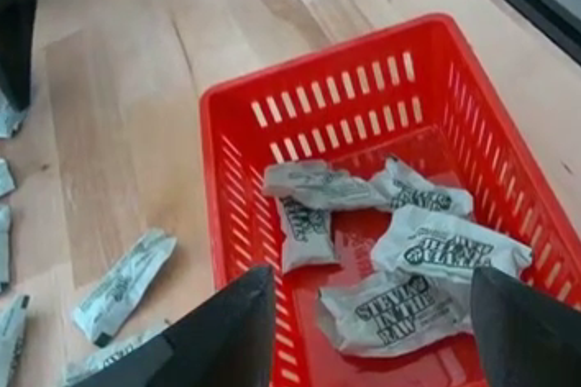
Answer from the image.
If a marble started at the red basket located at [389, 94] and rolled straight toward the left edge of the photo, would it cross the photo's centre line? yes
Suppose the lens faces south horizontally: is the packet located at [437, 246] more to the west or east of the image centre? west
